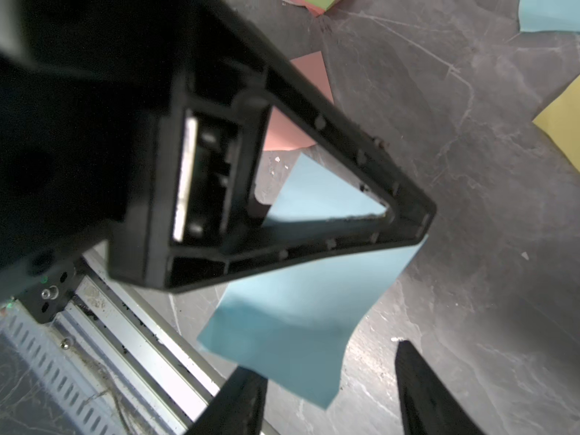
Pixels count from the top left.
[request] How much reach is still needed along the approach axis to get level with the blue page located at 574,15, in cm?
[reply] Roughly 16.7 cm.
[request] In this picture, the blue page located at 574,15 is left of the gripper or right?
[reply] Right.
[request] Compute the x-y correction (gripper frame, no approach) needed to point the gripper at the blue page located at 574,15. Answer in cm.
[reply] Right: 18.7 cm, then up: 13.1 cm.
